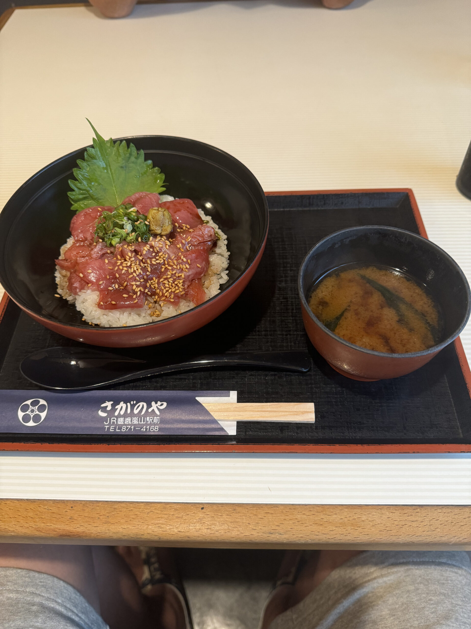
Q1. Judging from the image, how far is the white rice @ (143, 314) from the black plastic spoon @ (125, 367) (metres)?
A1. 0.04 m.

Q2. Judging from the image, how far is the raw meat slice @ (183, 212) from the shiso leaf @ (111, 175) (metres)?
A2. 0.07 m.

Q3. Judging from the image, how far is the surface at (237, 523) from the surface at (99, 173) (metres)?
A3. 0.27 m.

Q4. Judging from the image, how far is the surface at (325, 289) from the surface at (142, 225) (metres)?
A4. 0.13 m.

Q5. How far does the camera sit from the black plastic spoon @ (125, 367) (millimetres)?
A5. 327 mm.

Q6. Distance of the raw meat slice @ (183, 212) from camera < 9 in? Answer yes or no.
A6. No.

